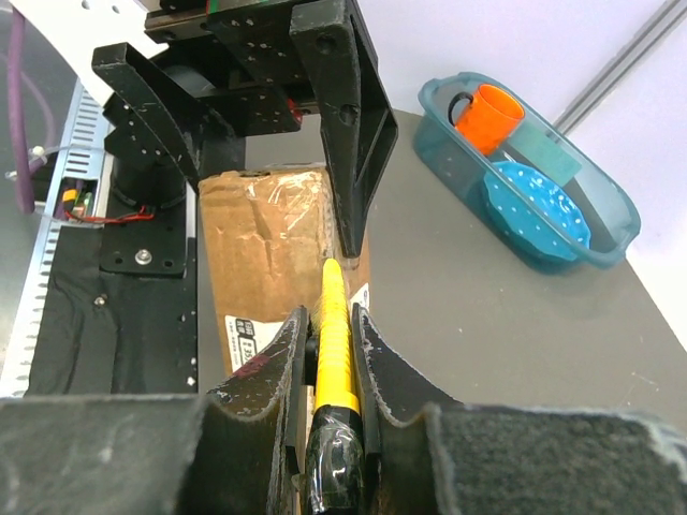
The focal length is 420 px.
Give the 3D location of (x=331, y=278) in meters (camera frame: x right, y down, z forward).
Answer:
(-0.005, 0.007, 0.165)

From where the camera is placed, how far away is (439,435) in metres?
0.036

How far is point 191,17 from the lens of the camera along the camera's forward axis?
175 mm

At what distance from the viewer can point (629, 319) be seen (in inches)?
24.57

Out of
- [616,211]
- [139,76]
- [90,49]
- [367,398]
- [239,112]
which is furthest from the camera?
[616,211]

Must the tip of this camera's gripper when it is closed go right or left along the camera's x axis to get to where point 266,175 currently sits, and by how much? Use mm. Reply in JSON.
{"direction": "left", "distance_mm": 33}

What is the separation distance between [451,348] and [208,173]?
13.20 inches

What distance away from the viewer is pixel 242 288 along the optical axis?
0.218 m

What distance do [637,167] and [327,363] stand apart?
2.819 feet

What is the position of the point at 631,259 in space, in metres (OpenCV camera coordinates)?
(0.508, -0.003, 0.733)

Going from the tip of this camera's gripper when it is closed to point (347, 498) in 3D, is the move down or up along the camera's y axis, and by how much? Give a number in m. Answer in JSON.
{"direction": "down", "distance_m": 0.023}

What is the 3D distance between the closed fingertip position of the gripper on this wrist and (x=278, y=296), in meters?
0.069

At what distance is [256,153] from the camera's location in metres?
0.518

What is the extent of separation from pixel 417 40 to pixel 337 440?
2.329 feet

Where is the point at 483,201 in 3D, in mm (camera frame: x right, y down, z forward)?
(201, -86, 604)

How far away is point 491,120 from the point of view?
0.664 meters

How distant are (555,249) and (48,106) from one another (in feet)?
2.101

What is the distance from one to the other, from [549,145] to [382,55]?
0.318 meters

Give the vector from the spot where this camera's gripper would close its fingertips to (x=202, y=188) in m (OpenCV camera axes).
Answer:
(-0.069, -0.057, 0.066)

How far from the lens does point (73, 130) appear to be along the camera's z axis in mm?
435

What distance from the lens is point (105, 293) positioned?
0.347 meters

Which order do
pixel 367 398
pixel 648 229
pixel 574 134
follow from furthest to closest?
pixel 574 134 > pixel 648 229 > pixel 367 398

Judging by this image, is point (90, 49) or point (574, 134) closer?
point (90, 49)

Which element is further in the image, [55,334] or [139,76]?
[55,334]

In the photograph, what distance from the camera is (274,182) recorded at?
0.658 ft

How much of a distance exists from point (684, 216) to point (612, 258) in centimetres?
25.9

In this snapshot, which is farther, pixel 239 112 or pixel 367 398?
pixel 239 112
